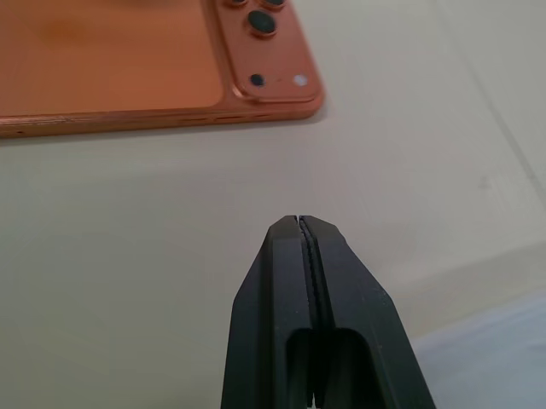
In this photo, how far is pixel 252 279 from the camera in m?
0.070

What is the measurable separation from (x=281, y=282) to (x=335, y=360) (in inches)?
0.69

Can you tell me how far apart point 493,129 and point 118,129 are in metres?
0.204

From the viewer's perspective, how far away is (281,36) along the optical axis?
15.8 cm

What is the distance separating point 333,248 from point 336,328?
0.019 m

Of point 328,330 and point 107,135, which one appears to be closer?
point 328,330

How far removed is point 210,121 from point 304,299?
0.095 m

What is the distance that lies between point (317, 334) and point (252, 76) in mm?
116

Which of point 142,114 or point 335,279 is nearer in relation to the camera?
point 335,279

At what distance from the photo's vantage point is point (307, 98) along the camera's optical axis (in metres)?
0.151

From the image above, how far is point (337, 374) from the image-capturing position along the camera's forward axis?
6.2cm

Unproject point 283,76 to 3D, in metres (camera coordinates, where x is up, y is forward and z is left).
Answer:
(0.058, 0.151, -0.007)

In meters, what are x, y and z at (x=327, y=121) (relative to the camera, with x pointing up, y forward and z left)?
(0.039, 0.158, -0.028)

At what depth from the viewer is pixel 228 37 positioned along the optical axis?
0.485ft

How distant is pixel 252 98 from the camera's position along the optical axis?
142 millimetres

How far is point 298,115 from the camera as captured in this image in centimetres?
15.2

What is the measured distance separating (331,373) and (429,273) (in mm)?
94

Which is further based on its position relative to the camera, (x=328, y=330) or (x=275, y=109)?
(x=275, y=109)

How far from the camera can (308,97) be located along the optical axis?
0.496 feet

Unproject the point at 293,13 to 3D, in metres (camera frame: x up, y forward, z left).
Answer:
(0.095, 0.166, -0.012)

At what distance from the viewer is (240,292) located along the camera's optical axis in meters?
0.068
